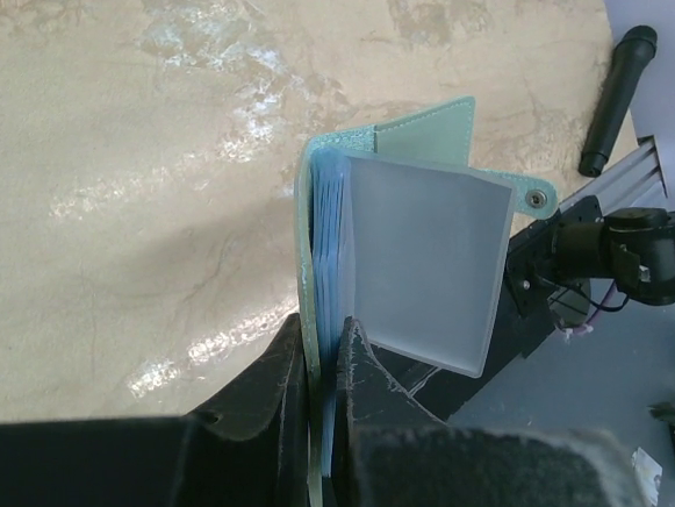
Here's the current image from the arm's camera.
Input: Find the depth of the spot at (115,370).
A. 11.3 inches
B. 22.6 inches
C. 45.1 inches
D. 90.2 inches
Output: A.
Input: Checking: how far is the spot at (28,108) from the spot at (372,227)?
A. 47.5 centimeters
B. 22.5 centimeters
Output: B.
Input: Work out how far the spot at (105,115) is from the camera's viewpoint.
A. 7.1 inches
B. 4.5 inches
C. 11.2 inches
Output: C.
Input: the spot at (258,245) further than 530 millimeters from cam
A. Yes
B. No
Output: B.
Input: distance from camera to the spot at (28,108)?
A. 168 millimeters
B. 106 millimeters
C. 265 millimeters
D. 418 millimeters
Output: C.
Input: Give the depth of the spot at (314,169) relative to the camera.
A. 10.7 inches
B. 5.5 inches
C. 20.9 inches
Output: B.
